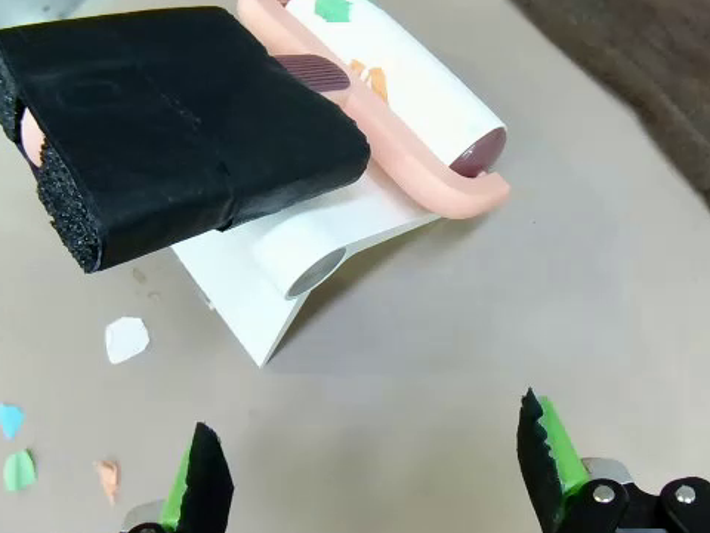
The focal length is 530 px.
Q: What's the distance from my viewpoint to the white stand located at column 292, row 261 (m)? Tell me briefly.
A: 0.154m.
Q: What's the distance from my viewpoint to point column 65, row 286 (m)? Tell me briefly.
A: 0.265m.
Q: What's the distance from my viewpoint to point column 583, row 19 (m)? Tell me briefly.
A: 0.241m.
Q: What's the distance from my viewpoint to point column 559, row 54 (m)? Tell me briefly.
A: 0.250m.
